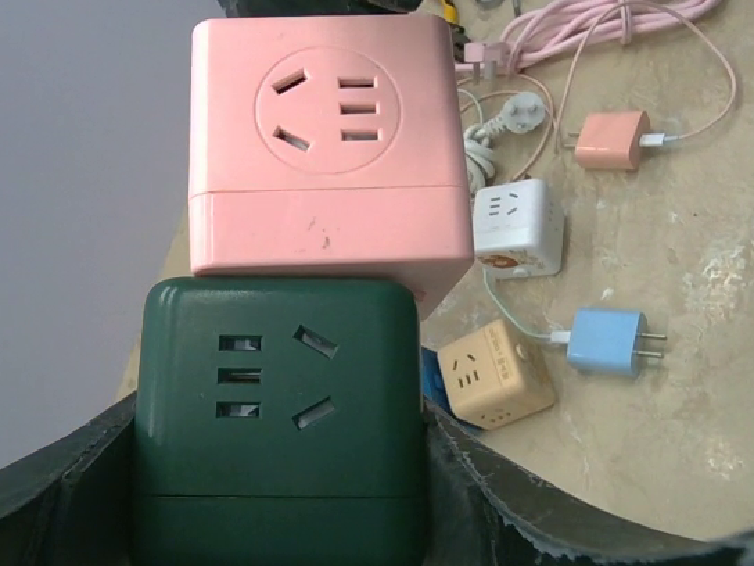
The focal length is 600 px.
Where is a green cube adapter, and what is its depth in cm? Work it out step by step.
Pixel: (275, 375)
Opposite edges: (135, 428), (424, 428)
Size in the image = 424 − 135 = 289 px
Physical size ≈ 5.4 cm
Distance from the camera = focal length × physical size / size in the image = 600 × 5.4 / 289 = 11.2 cm
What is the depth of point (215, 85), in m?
0.127
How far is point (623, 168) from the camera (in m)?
0.457
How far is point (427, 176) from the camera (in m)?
0.122
